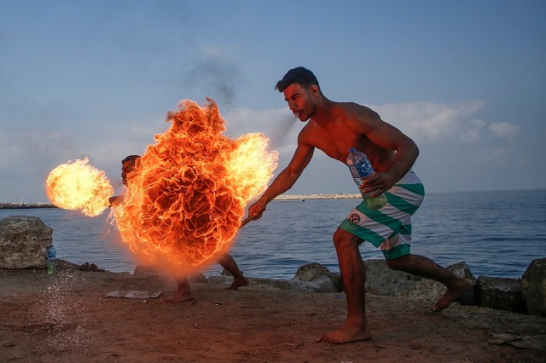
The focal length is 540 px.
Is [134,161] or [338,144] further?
[134,161]

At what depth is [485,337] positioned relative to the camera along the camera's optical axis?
554 cm

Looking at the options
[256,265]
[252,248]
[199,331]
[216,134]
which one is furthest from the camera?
[252,248]

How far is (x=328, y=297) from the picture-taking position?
8023mm

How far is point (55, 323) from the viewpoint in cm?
627

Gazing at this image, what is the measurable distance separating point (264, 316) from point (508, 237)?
25.3 meters

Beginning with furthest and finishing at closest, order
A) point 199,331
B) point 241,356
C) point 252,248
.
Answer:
point 252,248 > point 199,331 > point 241,356

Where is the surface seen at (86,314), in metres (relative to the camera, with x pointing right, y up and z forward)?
(-2.33, -1.67, 6.75)

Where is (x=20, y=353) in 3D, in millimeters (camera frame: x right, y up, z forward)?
(-2366, -1608, 5047)

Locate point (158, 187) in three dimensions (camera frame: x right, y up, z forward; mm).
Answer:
(-1488, -83, 6996)

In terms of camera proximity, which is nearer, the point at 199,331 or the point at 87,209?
the point at 199,331

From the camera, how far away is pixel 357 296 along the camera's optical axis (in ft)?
17.6

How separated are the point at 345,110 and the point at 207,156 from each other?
2224 mm

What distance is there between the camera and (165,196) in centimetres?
700

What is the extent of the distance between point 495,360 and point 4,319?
18.0 feet

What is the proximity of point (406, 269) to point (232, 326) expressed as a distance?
2.10 metres

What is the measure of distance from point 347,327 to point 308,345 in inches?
17.0

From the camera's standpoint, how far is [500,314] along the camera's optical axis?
6906 mm

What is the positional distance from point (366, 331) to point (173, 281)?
5.24m

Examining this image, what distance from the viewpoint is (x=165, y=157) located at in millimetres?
7094

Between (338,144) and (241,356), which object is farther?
(338,144)

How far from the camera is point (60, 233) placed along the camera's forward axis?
36.2 meters

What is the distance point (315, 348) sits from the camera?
5125 mm
